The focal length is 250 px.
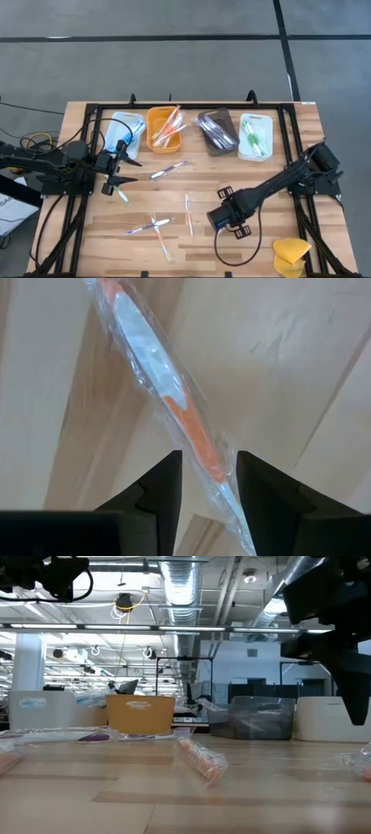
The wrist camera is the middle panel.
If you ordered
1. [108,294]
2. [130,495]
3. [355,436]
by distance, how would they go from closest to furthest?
[130,495] < [108,294] < [355,436]

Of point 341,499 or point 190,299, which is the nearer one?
point 190,299

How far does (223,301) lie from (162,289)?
0.095 feet

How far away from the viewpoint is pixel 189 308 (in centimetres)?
11.8

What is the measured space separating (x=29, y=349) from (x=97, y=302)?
41 millimetres

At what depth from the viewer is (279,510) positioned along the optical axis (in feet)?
0.219

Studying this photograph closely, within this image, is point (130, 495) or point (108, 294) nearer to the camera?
point (130, 495)

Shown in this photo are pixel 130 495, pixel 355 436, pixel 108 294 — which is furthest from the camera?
pixel 355 436

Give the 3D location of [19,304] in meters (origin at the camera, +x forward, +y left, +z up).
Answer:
(0.116, 0.077, 0.052)

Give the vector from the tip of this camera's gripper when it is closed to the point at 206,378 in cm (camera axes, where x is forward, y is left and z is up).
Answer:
(1.9, 0.0, 3.8)

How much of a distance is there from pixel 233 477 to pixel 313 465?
0.156ft

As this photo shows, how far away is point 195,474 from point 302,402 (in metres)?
0.071

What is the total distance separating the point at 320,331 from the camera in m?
0.122

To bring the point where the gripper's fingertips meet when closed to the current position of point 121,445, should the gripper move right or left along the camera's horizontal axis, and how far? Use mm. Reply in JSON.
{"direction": "left", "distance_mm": 47}

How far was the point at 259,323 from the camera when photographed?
120 mm

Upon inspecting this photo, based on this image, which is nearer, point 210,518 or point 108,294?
point 108,294

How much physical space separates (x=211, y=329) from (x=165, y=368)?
3.0 centimetres

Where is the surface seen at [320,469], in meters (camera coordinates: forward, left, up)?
(0.147, -0.080, -0.031)

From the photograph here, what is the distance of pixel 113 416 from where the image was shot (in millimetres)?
135

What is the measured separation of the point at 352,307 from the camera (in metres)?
0.118

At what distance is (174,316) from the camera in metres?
0.119

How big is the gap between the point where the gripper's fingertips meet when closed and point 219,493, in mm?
51

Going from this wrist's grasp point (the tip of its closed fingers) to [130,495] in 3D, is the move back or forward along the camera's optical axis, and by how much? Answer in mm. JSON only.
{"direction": "back", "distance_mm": 43}

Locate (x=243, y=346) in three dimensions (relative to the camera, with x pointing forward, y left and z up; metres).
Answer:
(0.124, -0.029, 0.035)

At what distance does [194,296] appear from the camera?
0.116 meters

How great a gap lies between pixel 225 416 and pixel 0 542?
0.366ft

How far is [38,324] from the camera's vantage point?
0.119m
